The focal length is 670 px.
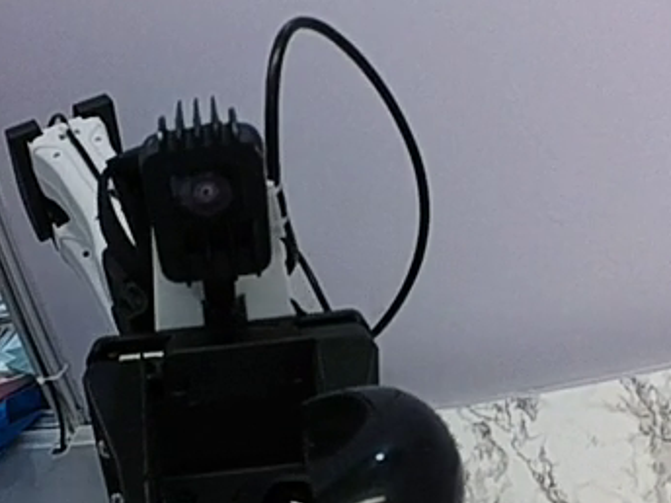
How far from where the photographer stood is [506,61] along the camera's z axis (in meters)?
0.61

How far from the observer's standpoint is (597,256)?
2.220 feet

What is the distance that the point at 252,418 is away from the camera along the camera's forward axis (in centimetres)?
22.6

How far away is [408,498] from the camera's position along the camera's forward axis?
0.08m

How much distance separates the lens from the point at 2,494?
2.151 feet

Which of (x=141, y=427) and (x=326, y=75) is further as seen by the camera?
(x=326, y=75)

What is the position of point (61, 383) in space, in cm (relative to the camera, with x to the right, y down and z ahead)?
(-32.4, 15.5, 74.2)

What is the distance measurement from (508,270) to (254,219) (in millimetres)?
527

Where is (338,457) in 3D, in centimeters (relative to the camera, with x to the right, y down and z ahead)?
(0.1, 2.6, 8.2)

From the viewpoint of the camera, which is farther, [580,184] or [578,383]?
[578,383]

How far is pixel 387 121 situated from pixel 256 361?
0.45 m

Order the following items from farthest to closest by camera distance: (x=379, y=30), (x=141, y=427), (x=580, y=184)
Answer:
1. (x=580, y=184)
2. (x=379, y=30)
3. (x=141, y=427)

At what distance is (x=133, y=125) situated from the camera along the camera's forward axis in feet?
2.11

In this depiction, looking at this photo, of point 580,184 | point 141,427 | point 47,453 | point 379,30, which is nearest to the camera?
point 141,427

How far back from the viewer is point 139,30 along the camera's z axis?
0.61 meters

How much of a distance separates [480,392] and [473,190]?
0.24 m

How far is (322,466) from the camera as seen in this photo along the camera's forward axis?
0.08 meters

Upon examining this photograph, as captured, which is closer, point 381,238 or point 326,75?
point 326,75

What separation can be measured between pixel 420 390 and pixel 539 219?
235 millimetres

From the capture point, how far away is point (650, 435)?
0.56 m

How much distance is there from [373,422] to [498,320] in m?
0.65

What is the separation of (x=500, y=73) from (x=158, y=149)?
0.49m

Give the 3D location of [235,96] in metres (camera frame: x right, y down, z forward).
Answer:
(-0.095, -0.149, 0.630)
